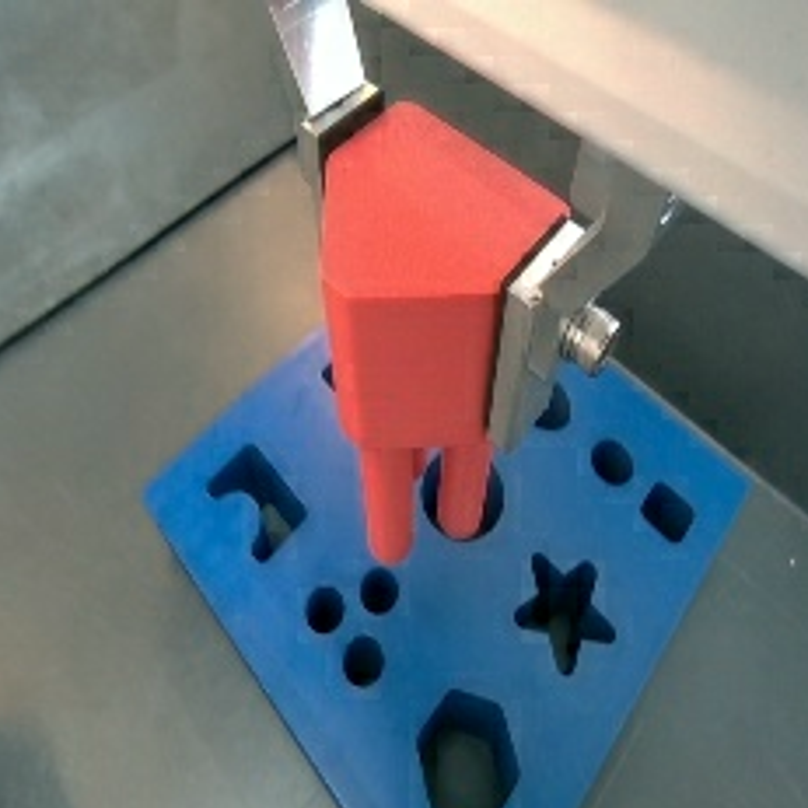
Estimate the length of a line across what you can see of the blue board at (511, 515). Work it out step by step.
Real span ~ 22.9 cm
Opposite edges: (294, 734), (637, 390)
Span in the image = sqrt((637 - 294)**2 + (734 - 390)**2) = 486 px
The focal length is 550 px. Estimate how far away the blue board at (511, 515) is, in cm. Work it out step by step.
Distance from the camera = focal length * real span / span in the image = 550 * 22.9 / 486 = 25.9 cm
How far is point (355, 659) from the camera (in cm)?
25.8
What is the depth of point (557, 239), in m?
0.111
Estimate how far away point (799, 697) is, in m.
0.286
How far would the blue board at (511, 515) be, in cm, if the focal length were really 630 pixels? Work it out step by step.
Distance from the camera = focal length * real span / span in the image = 630 * 22.9 / 486 = 29.7 cm
